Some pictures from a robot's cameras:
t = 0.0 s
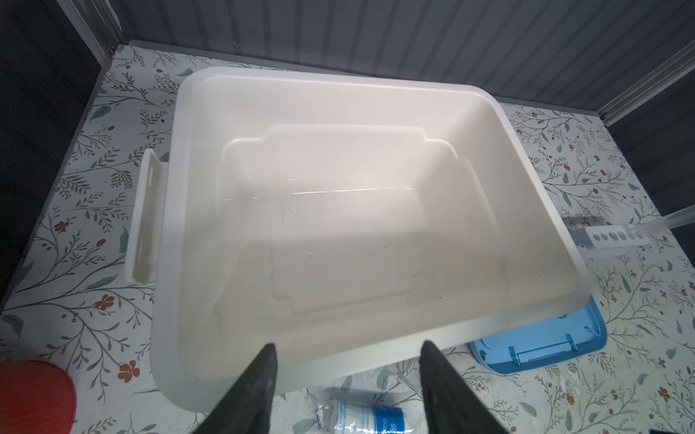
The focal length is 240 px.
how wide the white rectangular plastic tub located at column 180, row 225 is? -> I'd put it at 23.8 centimeters.
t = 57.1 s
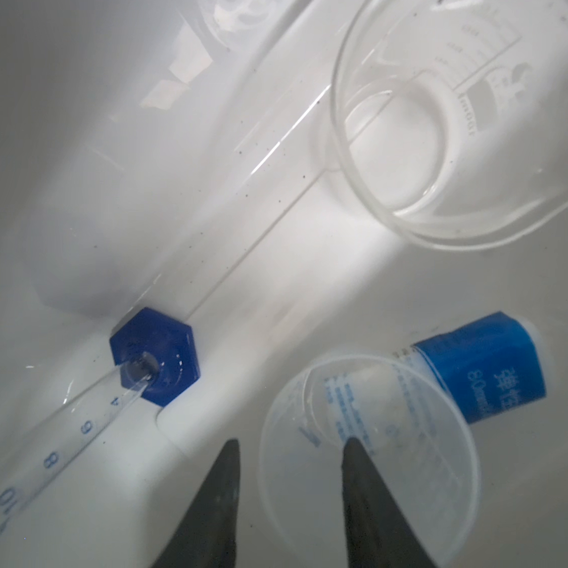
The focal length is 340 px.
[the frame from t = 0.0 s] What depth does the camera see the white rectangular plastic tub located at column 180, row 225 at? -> It's roughly 15.8 centimeters from the lens.
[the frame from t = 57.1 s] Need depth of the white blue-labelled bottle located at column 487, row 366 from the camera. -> Estimated at 12.0 centimeters.
